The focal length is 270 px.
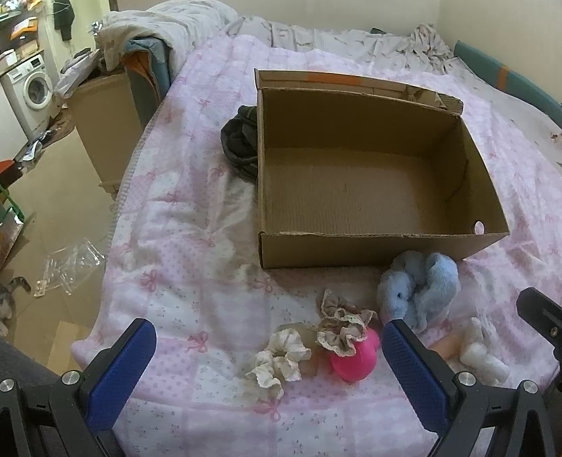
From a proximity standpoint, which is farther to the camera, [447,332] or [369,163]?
[369,163]

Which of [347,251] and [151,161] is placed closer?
[347,251]

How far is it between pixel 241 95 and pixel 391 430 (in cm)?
62.8

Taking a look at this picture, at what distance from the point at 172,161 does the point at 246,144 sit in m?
0.118

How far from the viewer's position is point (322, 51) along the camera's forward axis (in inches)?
32.17

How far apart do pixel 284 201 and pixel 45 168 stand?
195.7cm

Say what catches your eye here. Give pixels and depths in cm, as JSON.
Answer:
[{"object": "frilly cream scrunchie", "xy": [279, 357], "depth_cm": 20.1}]

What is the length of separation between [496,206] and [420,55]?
1.411m

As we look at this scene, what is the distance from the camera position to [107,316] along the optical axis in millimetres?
238

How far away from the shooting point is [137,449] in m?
0.144

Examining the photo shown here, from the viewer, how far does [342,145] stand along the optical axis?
1.227 ft

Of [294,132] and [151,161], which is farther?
[151,161]

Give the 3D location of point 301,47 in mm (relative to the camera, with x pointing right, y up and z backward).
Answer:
(85, 706, -873)

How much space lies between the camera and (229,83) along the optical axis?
55.2 cm

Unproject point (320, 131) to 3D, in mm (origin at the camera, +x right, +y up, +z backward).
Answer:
(54, 132, -346)

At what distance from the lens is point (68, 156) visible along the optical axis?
4.462ft

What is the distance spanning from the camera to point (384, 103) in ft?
0.970

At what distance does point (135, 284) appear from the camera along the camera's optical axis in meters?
0.263
